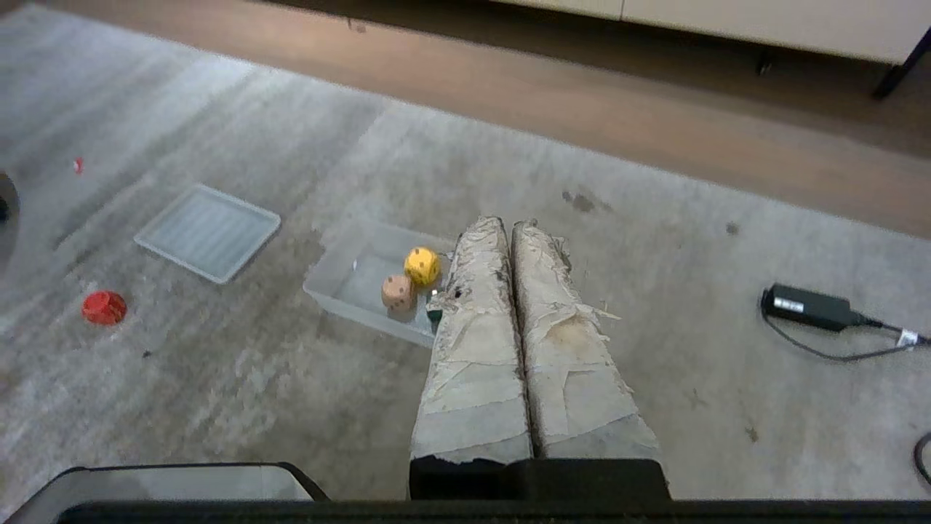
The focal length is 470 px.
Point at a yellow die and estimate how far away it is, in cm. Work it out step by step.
Location: (422, 263)
Edge pixels: (406, 256), (437, 276)
Apparent size = √((437 − 406)² + (276 − 256)²) = 37 px
True size ≈ 6.4 cm
Distance from the camera = focal length × true size / apparent size = 470 × 6.4 / 37 = 81.3 cm
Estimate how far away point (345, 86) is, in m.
1.26
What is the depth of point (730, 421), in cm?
67.7
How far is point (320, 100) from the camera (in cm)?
123.3
